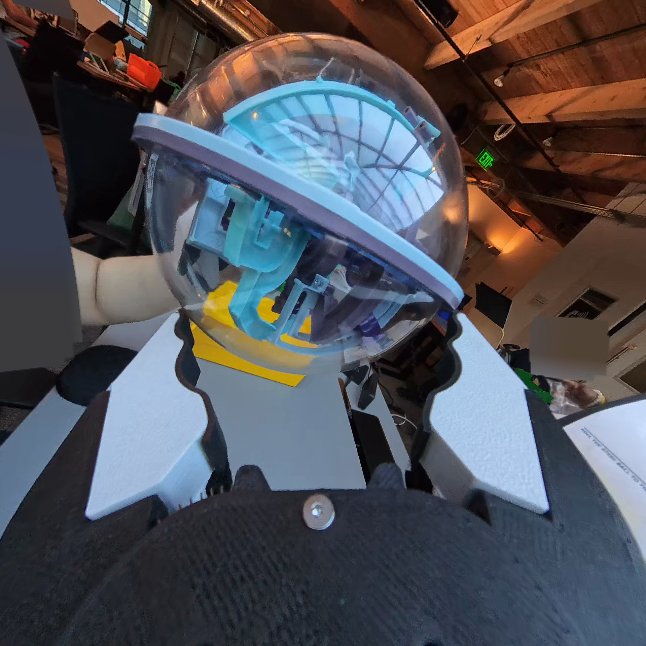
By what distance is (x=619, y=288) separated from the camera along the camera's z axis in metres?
3.70

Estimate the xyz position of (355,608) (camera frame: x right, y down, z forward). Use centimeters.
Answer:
(0.5, 4.2, 4.0)

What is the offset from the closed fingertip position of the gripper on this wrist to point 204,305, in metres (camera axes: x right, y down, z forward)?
(-0.045, 0.006, -0.047)

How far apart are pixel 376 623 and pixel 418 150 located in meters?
0.13

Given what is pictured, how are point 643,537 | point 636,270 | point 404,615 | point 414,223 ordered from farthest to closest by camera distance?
point 636,270 → point 643,537 → point 414,223 → point 404,615

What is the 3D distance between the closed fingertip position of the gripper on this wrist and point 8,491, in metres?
0.44

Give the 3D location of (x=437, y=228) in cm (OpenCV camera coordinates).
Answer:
(4.5, -3.7, 10.7)

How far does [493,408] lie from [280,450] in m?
0.53

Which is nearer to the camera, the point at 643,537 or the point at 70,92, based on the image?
the point at 643,537

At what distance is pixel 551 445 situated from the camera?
65 mm

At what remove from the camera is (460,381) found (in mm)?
84

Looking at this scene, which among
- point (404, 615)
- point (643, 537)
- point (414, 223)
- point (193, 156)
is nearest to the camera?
point (404, 615)

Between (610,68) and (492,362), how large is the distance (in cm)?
463.1

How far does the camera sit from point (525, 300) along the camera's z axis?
15.673ft

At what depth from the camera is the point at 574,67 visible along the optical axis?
294.8cm

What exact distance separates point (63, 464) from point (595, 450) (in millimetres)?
553

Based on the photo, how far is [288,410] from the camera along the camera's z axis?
0.63 metres

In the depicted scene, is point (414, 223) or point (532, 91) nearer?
point (414, 223)

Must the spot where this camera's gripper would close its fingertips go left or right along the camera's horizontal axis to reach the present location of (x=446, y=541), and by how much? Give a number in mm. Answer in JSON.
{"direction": "right", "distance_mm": 23}

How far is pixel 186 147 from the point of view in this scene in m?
0.08

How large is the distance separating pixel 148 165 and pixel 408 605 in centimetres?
13.7

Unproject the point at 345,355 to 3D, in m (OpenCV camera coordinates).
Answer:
(0.010, 0.014, 0.119)

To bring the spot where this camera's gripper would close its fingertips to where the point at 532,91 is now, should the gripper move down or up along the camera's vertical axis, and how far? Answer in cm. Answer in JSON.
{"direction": "up", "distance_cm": 308.9}

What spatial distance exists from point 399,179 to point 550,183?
6.88m

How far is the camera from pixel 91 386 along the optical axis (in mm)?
427

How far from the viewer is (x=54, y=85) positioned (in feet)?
2.96

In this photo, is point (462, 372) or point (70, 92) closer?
point (462, 372)
